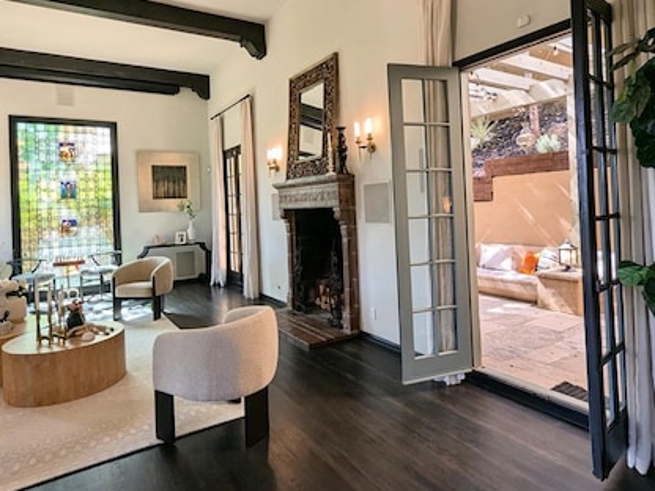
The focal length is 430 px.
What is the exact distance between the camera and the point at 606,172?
2291mm

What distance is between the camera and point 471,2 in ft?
10.3

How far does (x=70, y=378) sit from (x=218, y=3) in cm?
469

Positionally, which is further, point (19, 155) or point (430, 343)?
point (19, 155)

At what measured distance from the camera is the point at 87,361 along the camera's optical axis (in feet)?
11.5

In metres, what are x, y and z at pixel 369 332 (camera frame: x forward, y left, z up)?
(4.66, -0.44, -0.88)

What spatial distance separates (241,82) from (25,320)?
4.60m

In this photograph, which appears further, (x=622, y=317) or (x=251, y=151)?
(x=251, y=151)

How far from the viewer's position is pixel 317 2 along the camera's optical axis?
4.90 metres

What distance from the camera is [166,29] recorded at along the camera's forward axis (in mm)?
5722

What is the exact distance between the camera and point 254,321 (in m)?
2.77

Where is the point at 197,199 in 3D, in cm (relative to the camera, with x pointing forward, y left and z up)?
(878, 265, 100)

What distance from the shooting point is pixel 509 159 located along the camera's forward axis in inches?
294

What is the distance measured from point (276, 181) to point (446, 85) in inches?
127

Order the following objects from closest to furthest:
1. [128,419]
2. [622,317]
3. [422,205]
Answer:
[622,317] → [128,419] → [422,205]

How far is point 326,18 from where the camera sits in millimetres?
4776

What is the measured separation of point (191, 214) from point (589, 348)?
7776 mm

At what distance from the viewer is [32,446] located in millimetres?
2851

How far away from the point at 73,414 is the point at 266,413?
4.79ft

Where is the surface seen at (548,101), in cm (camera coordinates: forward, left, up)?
(678, -359, 236)

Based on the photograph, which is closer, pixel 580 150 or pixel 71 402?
pixel 580 150

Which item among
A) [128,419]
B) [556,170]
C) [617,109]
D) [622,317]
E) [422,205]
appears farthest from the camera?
[556,170]

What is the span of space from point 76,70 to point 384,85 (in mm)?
5813
